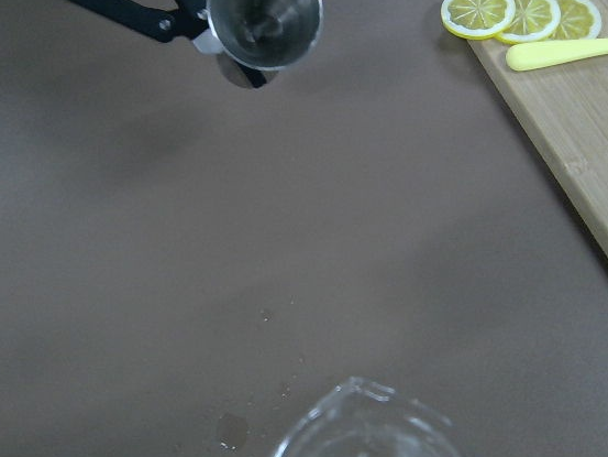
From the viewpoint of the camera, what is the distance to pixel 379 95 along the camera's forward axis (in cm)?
42.1

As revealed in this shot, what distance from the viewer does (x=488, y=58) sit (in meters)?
0.406

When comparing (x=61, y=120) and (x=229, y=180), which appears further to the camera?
(x=61, y=120)

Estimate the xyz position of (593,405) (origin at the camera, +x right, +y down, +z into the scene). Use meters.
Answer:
(0.189, 0.116, 0.329)

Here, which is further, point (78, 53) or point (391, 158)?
point (78, 53)

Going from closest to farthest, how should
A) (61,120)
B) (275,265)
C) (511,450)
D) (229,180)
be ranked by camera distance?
(511,450), (275,265), (229,180), (61,120)

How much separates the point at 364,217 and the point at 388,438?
155 mm

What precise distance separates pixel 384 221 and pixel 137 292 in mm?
193

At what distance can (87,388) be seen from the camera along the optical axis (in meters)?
0.368

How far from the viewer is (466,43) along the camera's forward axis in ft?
1.407

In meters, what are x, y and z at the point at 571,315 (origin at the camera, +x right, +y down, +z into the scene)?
(0.185, 0.060, 0.349)

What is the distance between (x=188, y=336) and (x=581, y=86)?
35.4cm

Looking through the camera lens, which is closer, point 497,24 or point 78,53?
point 497,24

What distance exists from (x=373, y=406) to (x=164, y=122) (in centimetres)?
28.2

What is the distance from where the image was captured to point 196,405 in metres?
0.356

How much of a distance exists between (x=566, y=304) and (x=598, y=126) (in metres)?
0.138

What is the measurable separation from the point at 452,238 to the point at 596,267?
10.2cm

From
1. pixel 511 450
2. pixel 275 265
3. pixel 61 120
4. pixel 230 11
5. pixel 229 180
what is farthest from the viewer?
pixel 61 120

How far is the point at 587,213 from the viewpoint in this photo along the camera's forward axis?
0.360 metres

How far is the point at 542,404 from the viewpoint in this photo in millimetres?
333

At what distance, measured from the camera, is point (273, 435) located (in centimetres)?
34.5

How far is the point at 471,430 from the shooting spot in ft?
1.092

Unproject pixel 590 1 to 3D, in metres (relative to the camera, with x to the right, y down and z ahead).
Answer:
(0.238, -0.188, 0.409)
